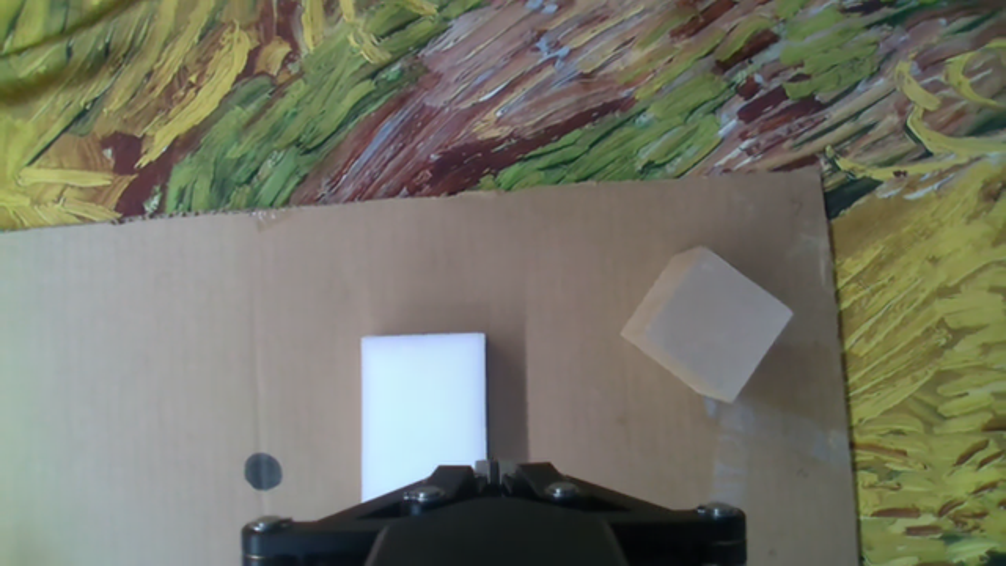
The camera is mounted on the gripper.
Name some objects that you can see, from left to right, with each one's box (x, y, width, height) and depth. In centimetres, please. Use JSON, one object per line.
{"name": "brown cardboard sheet", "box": [0, 171, 858, 395], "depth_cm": 42.3}
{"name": "white rectangular block", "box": [362, 333, 125, 167], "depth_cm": 39.0}
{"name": "beige cube", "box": [622, 247, 170, 155], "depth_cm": 37.0}

